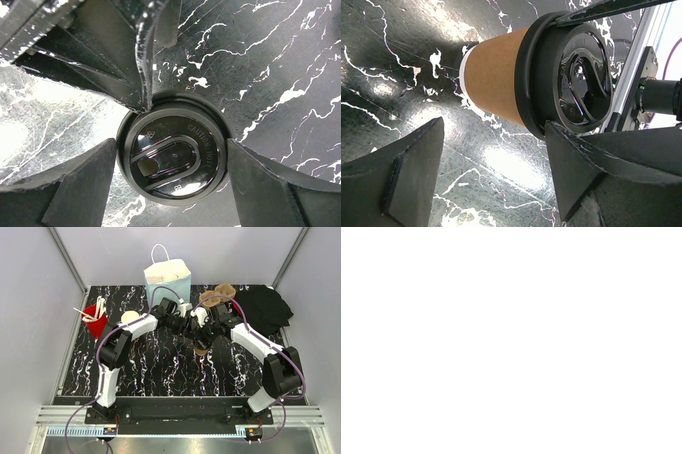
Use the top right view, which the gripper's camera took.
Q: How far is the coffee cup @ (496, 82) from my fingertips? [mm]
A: 32 millimetres
